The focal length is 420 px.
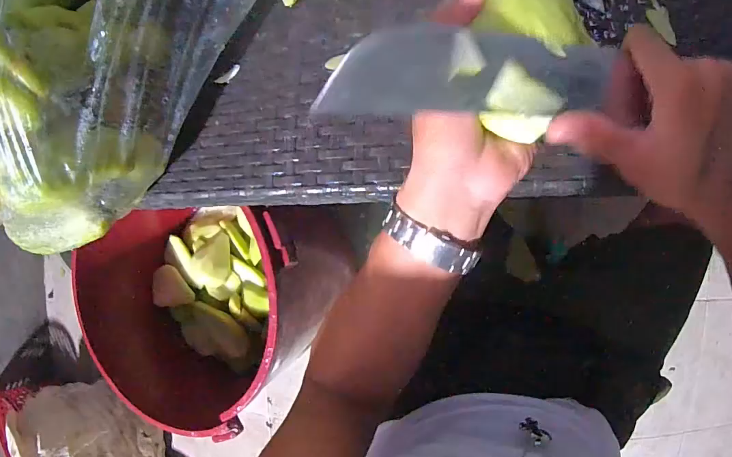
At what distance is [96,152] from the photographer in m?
0.253

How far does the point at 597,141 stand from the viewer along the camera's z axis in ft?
0.610

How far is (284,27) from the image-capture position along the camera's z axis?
35.2 centimetres

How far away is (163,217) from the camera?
0.870m

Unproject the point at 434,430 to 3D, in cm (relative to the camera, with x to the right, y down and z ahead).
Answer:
(5.9, 19.0, 36.0)

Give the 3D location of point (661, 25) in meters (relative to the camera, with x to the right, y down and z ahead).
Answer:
(0.246, -0.175, 0.263)

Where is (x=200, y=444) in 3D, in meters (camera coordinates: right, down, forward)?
(-0.541, 0.669, 1.124)

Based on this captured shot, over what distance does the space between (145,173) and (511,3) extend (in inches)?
11.81

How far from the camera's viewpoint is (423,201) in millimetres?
256

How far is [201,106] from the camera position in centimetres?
37.2

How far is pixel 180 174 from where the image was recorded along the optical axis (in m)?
0.377

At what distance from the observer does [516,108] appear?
0.181 metres

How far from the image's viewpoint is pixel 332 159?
33.7 cm
